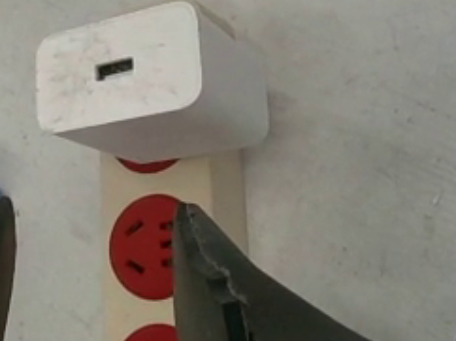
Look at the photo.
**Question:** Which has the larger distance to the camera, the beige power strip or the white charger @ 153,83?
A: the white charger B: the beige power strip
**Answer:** B: the beige power strip

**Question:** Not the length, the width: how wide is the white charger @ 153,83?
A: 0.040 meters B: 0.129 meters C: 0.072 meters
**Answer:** C: 0.072 meters

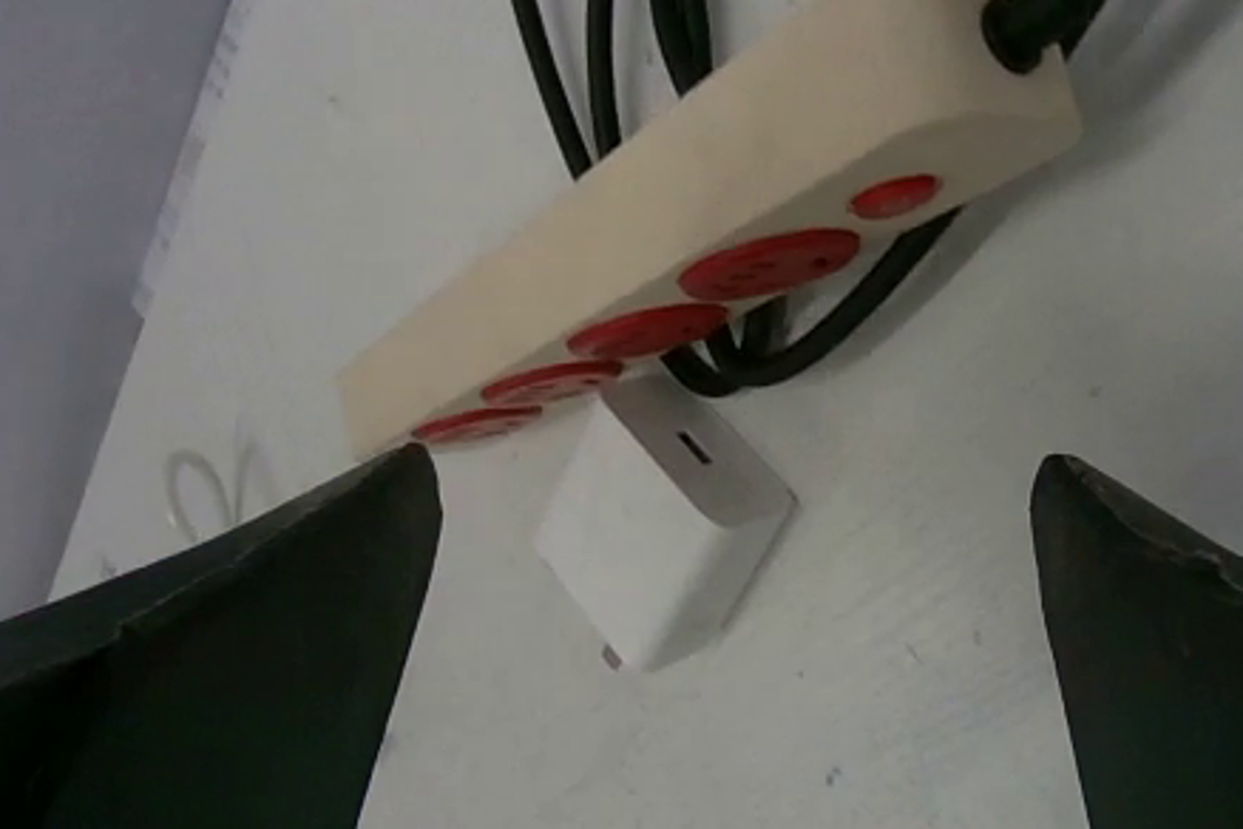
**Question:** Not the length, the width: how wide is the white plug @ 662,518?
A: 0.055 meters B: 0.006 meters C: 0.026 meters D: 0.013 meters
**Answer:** A: 0.055 meters

